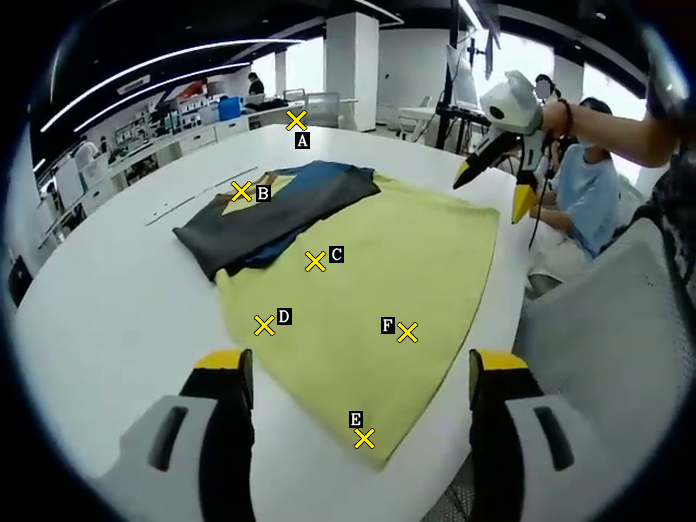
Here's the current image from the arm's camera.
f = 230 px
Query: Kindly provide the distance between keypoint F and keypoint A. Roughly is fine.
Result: They're about 119 in apart.
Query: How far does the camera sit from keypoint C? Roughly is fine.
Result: Maybe 9 in.
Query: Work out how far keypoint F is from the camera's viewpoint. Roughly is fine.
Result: Its depth is about 7 in.
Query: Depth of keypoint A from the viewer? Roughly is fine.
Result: Looks like 98 in.
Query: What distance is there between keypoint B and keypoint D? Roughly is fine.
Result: I get 11 in.
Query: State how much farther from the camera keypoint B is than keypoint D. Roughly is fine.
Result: Approximately 7 in.
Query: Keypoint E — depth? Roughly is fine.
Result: I'd estimate 4 in.
